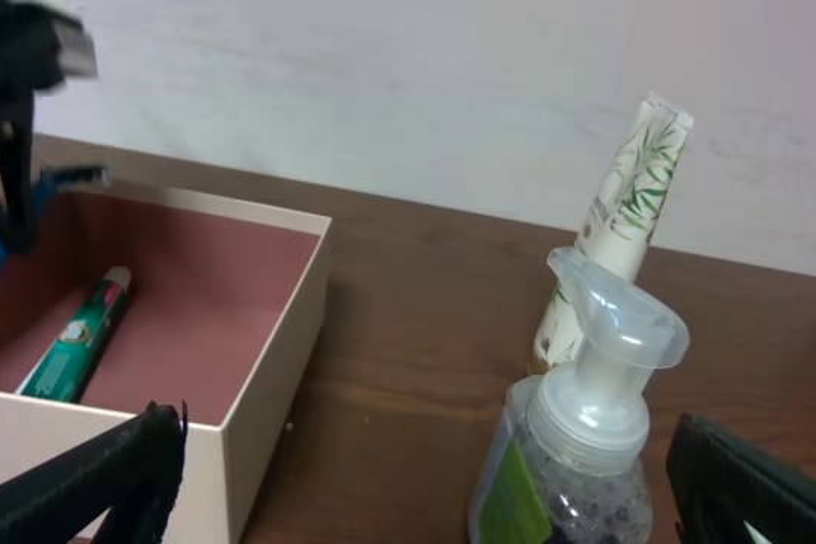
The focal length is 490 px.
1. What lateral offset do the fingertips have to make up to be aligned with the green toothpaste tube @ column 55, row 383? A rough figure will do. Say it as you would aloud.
Left by twenty-one centimetres.
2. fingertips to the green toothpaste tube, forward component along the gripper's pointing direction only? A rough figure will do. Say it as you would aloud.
Fifteen centimetres.
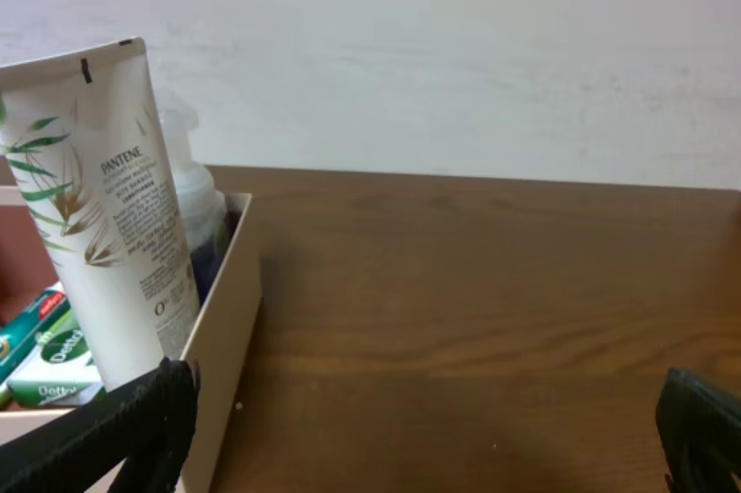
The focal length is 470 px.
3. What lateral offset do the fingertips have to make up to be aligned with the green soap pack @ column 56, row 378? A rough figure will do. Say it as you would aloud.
Left by twenty-one centimetres.
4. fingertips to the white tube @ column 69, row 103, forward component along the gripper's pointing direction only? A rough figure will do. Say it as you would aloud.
Nine centimetres.
